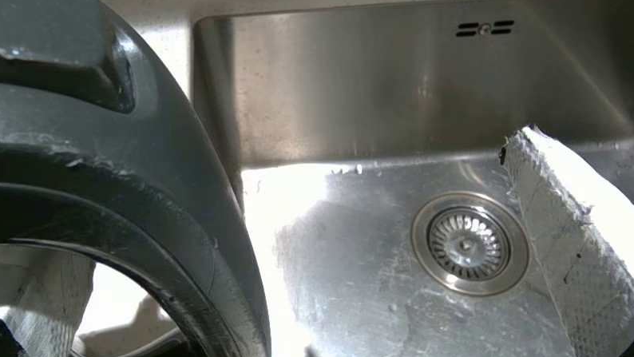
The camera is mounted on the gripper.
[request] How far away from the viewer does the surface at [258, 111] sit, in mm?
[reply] 491 mm
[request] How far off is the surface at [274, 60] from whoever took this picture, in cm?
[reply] 44.2 cm
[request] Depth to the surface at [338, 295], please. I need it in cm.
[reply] 50.0 cm
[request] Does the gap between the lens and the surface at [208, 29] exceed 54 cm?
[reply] no
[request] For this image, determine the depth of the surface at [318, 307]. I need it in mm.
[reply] 492 mm
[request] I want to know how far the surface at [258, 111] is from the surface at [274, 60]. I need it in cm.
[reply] 6.4 cm
